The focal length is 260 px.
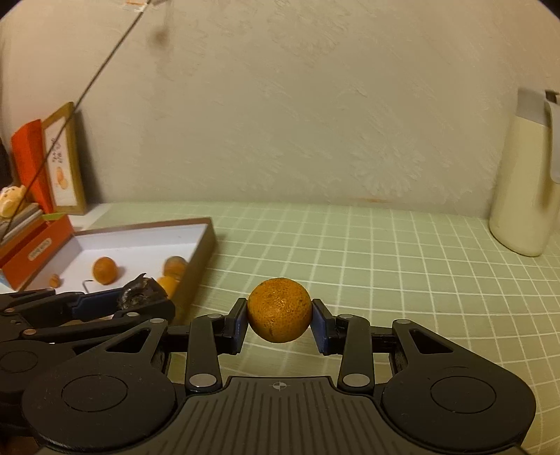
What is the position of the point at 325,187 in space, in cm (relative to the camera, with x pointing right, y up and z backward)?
(8.8, 10.5, -49.5)

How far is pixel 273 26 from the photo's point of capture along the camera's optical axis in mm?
345

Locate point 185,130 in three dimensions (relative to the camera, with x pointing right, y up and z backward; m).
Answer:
(-0.202, 0.239, -0.500)

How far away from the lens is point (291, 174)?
499mm

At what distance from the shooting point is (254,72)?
0.404 meters

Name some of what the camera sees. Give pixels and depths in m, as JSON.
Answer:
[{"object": "orange mandarin", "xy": [279, 310], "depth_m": 0.122}]

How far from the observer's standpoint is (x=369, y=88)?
37.1cm

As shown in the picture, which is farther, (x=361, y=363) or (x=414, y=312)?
(x=414, y=312)

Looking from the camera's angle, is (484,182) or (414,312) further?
(484,182)

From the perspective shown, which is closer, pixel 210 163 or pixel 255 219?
pixel 255 219

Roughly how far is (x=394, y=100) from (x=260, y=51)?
25.1cm

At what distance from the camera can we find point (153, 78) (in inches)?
17.56

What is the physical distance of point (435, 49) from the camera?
290mm

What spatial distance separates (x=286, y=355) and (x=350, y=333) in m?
0.171

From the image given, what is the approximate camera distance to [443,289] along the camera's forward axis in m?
0.276

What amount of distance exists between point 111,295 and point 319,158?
0.412m

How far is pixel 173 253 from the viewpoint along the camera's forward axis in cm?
39.4

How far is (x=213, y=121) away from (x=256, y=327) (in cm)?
46.8
